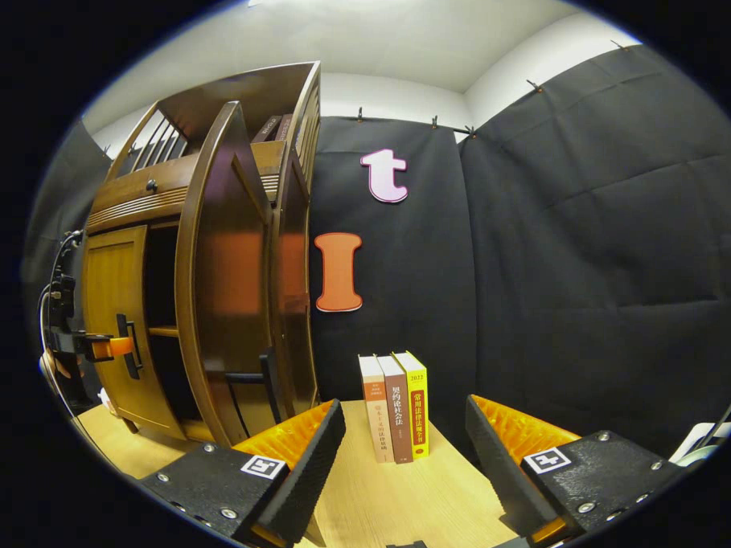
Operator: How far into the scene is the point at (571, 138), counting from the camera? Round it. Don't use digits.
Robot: fifty-one centimetres
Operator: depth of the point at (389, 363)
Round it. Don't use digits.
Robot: fifty-two centimetres
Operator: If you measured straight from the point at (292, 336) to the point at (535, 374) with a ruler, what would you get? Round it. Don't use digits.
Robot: seventy-five centimetres
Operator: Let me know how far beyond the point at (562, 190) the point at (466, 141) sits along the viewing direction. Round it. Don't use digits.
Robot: fifty centimetres
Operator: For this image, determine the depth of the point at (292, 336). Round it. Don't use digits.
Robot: forty-eight centimetres
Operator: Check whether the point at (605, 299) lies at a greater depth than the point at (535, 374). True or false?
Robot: false
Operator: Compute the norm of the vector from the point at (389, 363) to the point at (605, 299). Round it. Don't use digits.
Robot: sixty centimetres
